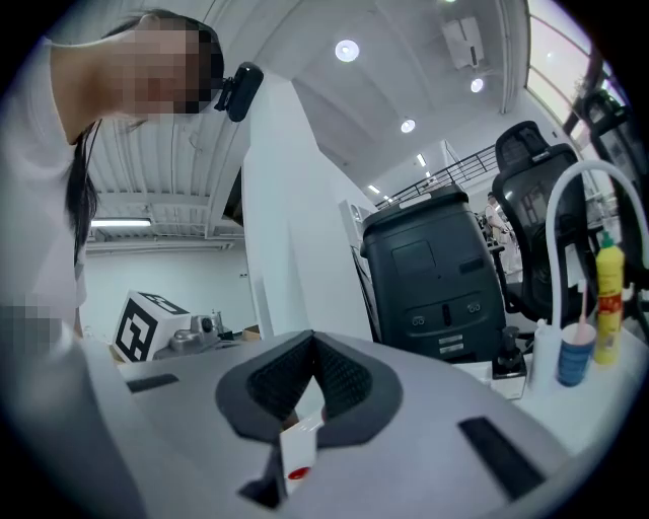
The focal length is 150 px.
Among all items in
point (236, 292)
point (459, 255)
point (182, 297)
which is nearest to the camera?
point (459, 255)

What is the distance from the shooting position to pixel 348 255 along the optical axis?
50.1cm

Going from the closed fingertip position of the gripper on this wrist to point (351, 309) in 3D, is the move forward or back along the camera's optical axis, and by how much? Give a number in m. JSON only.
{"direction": "forward", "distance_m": 0.326}

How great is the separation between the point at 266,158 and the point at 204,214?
2.848 m

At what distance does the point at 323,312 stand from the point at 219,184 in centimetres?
219.9

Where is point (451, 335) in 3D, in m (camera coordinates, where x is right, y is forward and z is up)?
(0.506, 0.437, -0.292)

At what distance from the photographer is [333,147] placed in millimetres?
4226

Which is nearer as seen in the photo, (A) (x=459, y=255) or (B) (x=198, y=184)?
(A) (x=459, y=255)

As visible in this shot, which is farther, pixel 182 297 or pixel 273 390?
pixel 182 297

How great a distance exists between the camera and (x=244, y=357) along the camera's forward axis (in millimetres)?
70

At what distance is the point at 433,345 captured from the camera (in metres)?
0.469

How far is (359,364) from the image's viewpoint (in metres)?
0.067

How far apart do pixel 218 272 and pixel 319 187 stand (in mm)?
3722

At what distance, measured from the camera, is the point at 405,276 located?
56.4 centimetres

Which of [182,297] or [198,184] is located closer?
[198,184]

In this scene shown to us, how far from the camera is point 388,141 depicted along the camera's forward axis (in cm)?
394.2

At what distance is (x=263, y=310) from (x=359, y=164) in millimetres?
5586

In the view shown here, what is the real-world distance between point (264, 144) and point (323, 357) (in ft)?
2.289

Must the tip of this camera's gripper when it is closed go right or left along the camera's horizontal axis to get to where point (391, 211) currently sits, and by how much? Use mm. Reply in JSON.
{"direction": "right", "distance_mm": 295}

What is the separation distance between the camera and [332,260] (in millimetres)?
438

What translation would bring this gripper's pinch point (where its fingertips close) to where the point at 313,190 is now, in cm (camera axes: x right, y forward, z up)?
(-0.9, 37.9, 28.1)

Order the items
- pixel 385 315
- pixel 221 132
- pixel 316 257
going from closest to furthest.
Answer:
pixel 316 257 < pixel 385 315 < pixel 221 132

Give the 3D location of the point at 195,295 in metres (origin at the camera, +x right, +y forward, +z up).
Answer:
(-2.737, 2.811, -0.826)

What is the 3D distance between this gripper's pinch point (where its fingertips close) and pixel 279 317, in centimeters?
35.5

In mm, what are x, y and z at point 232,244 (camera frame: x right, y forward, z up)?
(-2086, 3432, 329)

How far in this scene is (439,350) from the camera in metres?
0.452

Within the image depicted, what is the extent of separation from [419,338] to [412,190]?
579.1cm
